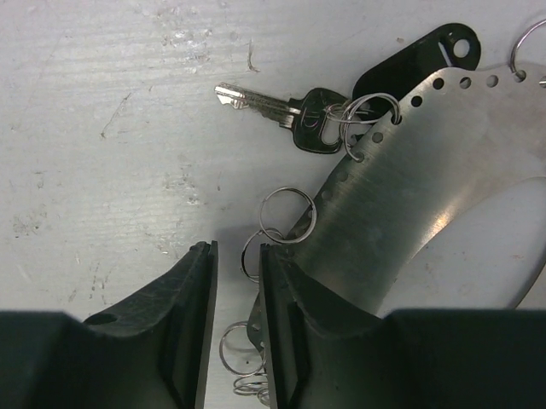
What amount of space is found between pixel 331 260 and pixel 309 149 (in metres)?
0.049

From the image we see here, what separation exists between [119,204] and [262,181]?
0.203ft

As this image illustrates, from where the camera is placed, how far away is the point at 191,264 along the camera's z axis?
0.113 m

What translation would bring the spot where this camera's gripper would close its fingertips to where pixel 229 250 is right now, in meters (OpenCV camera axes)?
(-0.005, 0.002, 0.013)

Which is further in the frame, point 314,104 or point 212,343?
point 212,343

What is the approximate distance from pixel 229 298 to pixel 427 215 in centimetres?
9.3

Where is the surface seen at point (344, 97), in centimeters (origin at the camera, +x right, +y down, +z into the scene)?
(2.7, -4.1, 14.4)

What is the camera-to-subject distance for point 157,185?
0.499ft

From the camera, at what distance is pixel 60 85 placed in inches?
5.46

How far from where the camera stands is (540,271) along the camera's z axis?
0.170m

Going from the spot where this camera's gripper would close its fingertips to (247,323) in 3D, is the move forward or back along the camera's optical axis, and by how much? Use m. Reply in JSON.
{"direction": "forward", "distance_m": 0.022}

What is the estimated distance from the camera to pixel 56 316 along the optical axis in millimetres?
32

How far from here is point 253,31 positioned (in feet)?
0.448

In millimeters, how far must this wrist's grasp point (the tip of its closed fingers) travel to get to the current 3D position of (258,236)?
15

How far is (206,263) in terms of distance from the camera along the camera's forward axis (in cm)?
12.3

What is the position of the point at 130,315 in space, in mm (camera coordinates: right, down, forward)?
(-29, 22, 72)

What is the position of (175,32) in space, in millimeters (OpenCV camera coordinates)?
(-37, -64, 135)

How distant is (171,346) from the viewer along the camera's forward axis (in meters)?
0.063

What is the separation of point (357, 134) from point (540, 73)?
0.230ft

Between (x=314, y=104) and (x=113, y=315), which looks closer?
(x=113, y=315)

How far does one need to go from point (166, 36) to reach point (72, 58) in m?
0.038

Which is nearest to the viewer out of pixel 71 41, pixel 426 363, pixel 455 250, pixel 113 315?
pixel 426 363

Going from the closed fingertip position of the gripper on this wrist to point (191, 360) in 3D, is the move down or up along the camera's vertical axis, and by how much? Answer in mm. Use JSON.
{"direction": "down", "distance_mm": 20}

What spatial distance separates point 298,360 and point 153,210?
0.111 meters

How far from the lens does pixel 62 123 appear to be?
0.143 meters

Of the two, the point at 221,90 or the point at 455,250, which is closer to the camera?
the point at 221,90

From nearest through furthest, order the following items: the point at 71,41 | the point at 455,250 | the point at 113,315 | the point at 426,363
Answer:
the point at 426,363
the point at 113,315
the point at 71,41
the point at 455,250
